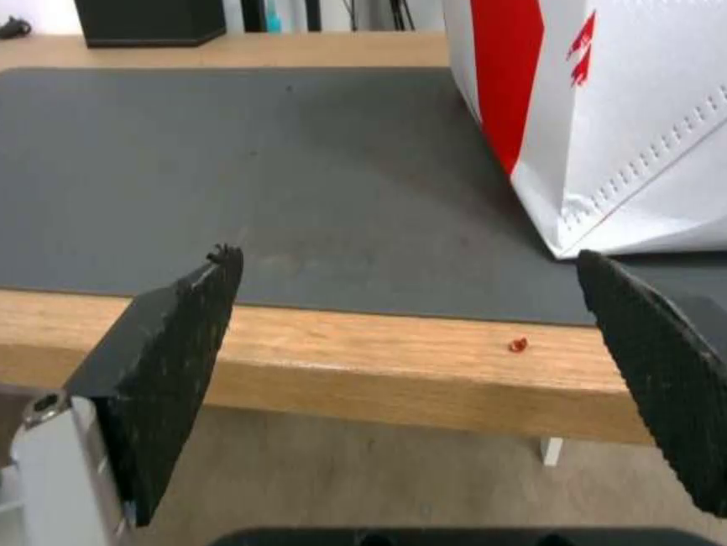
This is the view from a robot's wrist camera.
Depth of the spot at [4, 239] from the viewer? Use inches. 10.7 in.
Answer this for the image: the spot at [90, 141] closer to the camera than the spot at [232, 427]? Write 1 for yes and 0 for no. 1
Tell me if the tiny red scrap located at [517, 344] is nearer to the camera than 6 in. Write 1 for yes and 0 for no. 0
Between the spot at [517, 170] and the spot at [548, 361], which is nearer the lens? The spot at [548, 361].
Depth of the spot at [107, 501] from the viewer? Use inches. 2.7 in.
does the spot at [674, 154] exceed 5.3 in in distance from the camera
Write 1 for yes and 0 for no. 1
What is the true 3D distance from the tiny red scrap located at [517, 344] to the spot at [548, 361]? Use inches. 0.6 in.
